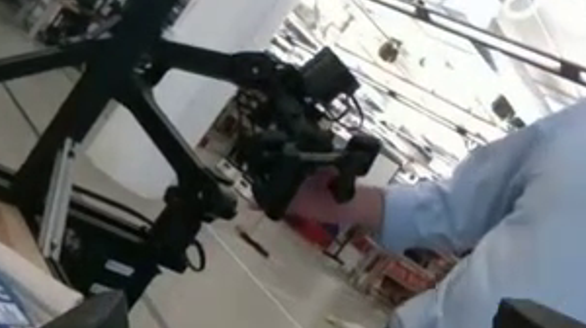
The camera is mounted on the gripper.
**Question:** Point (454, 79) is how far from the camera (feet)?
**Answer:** approx. 16.2 feet

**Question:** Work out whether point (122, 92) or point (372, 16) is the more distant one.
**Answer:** point (372, 16)

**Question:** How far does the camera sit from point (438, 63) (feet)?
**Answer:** approx. 16.2 feet

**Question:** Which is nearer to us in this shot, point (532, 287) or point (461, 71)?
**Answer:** point (532, 287)

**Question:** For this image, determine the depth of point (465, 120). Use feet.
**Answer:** approx. 16.1 feet

